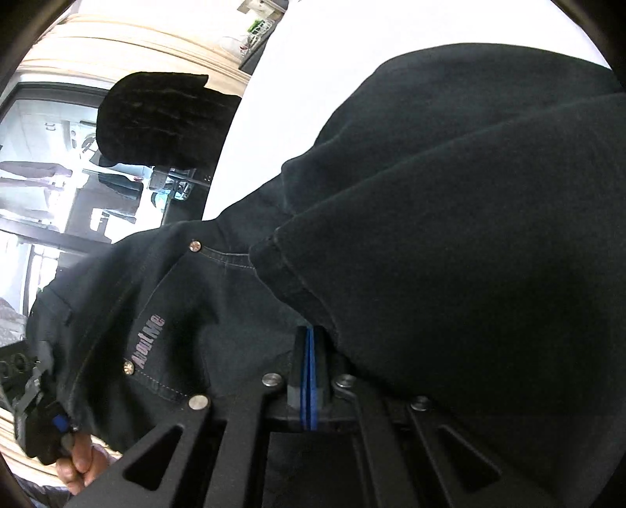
**Question:** What is the distance between the camera and point column 196, row 88? Use a full sentence.
**Answer:** In this image, the depth of point column 196, row 88 is roughly 88.8 cm.

**Question:** farther from camera: point column 207, row 149 than point column 184, row 207?
**Answer:** No.

**Question:** the depth at point column 149, row 199? Use a full sentence.
**Answer:** The image puts point column 149, row 199 at a depth of 201.1 cm.

